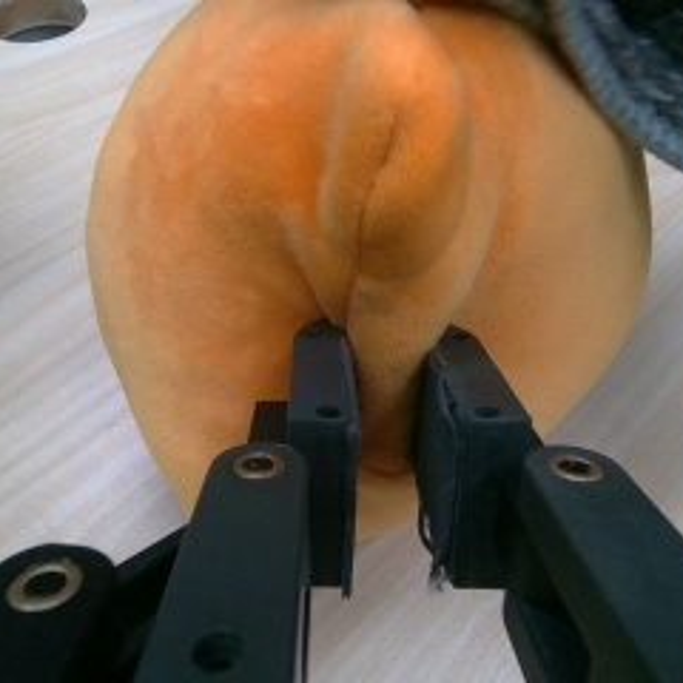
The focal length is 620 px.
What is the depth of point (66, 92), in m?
0.27
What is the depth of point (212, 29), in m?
0.09
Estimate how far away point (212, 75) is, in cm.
8.5
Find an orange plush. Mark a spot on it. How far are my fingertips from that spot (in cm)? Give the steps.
Where the fingertips would meet: pixel (383, 376), depth ≈ 11.2 cm
Orange plush: pixel (371, 175), depth ≈ 8.0 cm
Ahead = object depth - fingertip depth = 8.0 - 11.2 = -3.2 cm
Right of the fingertips ≈ -0.5 cm
Down from the fingertips ≈ -2.8 cm
Distance = sqrt(ahead^2 + right^2 + down^2) = sqrt((-3.2)^2 + (-0.5)^2 + (-2.8)^2) = 4.3 cm
